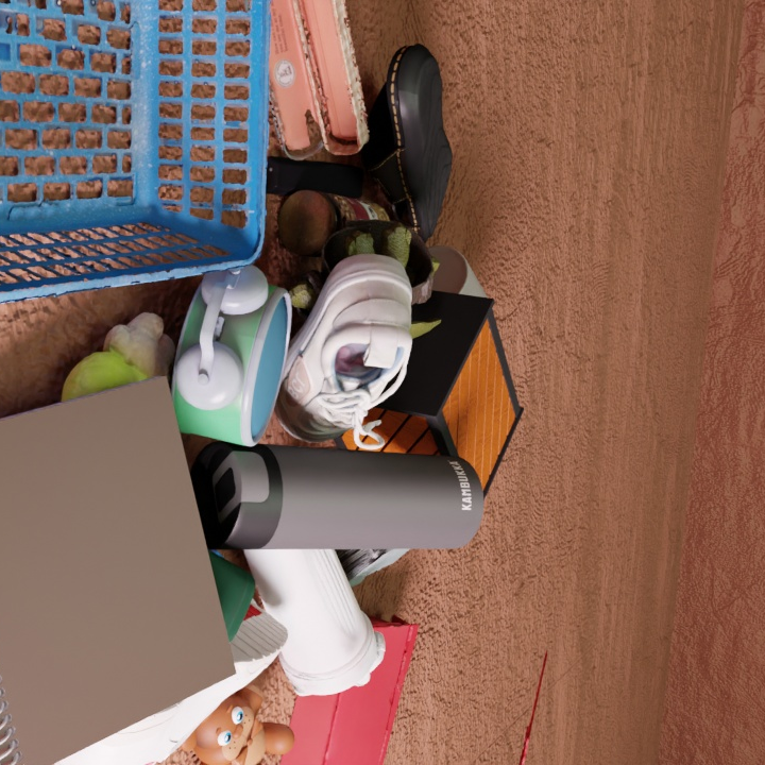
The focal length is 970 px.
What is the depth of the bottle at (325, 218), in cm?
85.8
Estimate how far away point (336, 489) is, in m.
0.760
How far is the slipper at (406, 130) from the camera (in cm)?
91.9
